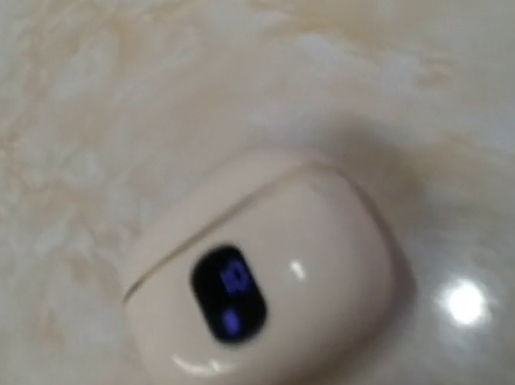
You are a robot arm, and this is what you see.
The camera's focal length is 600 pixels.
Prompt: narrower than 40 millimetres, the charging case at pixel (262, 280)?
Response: No

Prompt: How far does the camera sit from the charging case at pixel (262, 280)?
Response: 103 millimetres

